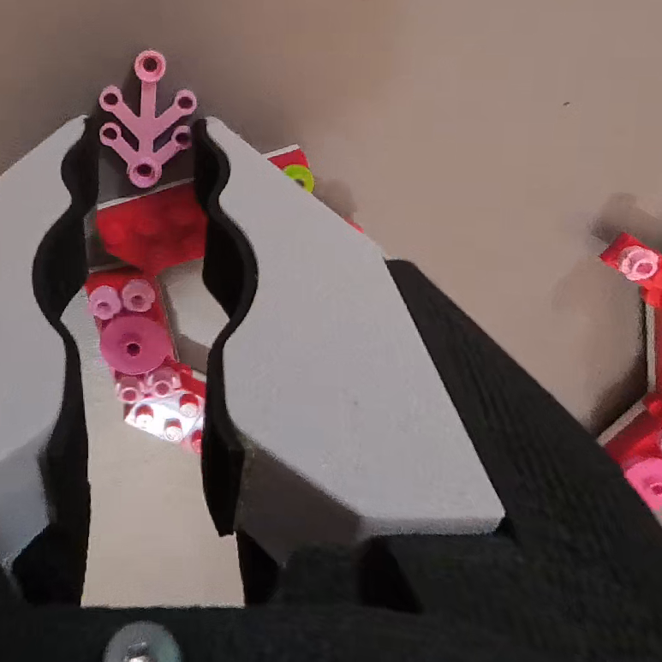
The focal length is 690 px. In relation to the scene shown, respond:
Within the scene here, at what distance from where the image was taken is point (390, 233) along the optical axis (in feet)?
0.56

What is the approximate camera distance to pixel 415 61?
0.492 feet

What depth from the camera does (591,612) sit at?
0.231ft

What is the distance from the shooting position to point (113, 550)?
209 mm

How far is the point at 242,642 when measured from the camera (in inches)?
2.25

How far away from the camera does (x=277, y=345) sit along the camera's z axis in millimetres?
85
